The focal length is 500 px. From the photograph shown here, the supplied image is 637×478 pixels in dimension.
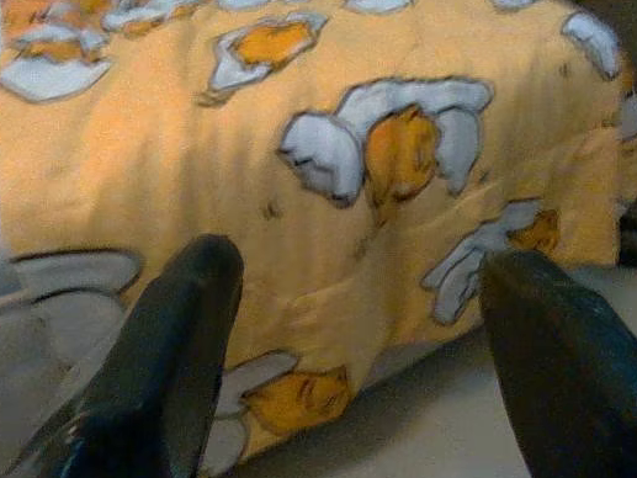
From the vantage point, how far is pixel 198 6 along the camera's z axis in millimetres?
770

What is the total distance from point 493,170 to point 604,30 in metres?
0.316

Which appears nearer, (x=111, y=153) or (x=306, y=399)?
(x=111, y=153)

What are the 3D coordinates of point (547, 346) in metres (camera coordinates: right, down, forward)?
(0.034, 0.016, 0.076)

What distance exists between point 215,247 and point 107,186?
1.337 ft

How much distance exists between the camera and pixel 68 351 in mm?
496

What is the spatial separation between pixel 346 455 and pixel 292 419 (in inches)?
9.04

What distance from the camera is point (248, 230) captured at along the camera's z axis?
0.522 m

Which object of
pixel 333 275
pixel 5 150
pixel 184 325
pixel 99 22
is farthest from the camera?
pixel 99 22

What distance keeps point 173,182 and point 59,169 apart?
10.1 cm

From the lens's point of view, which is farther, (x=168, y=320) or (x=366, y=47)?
(x=366, y=47)

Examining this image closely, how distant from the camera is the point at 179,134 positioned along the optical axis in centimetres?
49.3

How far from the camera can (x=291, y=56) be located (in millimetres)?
605

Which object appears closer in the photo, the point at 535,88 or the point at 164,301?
the point at 164,301

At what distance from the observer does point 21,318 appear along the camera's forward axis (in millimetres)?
470

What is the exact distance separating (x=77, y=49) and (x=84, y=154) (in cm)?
22.6

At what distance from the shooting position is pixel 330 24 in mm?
697

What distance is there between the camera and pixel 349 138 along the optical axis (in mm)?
555

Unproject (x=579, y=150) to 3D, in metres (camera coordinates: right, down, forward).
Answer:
(0.404, -0.136, 0.768)

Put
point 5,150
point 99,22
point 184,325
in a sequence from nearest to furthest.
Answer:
1. point 184,325
2. point 5,150
3. point 99,22

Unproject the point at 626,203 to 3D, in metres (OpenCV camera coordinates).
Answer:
(0.572, -0.065, 0.925)

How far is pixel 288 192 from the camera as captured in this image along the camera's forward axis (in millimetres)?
531

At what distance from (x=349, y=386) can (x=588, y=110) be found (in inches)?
21.12
